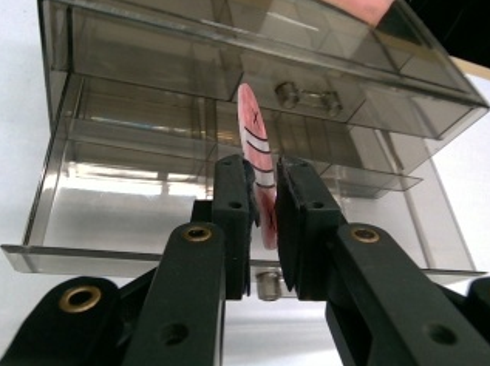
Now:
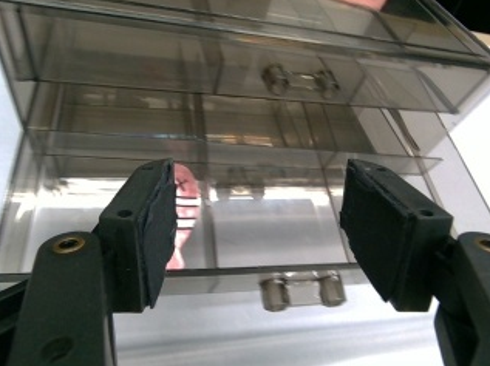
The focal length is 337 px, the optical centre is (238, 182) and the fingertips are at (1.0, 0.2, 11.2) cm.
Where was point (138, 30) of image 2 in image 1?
[169, 38]
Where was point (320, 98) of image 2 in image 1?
[324, 115]
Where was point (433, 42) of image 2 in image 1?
[427, 75]
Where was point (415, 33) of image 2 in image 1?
[411, 62]
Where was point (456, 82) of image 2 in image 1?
[443, 113]
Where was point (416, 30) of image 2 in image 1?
[412, 59]
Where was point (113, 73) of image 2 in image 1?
[138, 72]
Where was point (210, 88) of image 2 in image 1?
[227, 96]
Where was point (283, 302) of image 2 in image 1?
[275, 293]
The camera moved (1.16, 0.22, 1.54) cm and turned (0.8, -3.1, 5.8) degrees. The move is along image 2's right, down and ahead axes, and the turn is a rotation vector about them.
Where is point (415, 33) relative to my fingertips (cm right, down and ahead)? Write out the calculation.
In image 1: (411, 62)
Lens distortion: small
With the camera's turn undone = (411, 62) rotated by (-0.8, 3.1, -5.8) degrees = (420, 46)
Disparity in y = 46 - 33 = 13 px
Pixels from centre = 46 - 182 = -136 px
Depth = (focal length * move down - pixels from centre * move ahead) / disparity = (337 * 0.22 - (-136) * 1.54) / 13 = (74.14 - (-209.44)) / 13 = 283.58 / 13 = 21.8 cm
Right of the camera ~ 11.6 cm
Down from the camera ~ -9.8 cm
Offset = (right, down, depth) - fingertips = (11.6, -9.8, 21.8) - (1.0, 0.2, 11.2) = (10.6, -10.0, 10.6) cm
Between the fingers? no
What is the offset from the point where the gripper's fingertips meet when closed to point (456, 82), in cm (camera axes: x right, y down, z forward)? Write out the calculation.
In image 1: (443, 113)
Lens distortion: small
With the camera's turn undone = (443, 113) rotated by (-0.8, 3.1, -5.8) degrees = (460, 94)
Disparity in y = 94 - 82 = 12 px
Pixels from centre = 94 - 182 = -88 px
Depth = (focal length * move down - pixels from centre * move ahead) / disparity = (337 * 0.22 - (-88) * 1.54) / 12 = (74.14 - (-135.52)) / 12 = 209.66 / 12 = 17.5 cm
Right of the camera ~ 11.5 cm
Down from the camera ~ -5.3 cm
Offset = (right, down, depth) - fingertips = (11.5, -5.3, 17.5) - (1.0, 0.2, 11.2) = (10.5, -5.5, 6.3) cm
Between the fingers? no
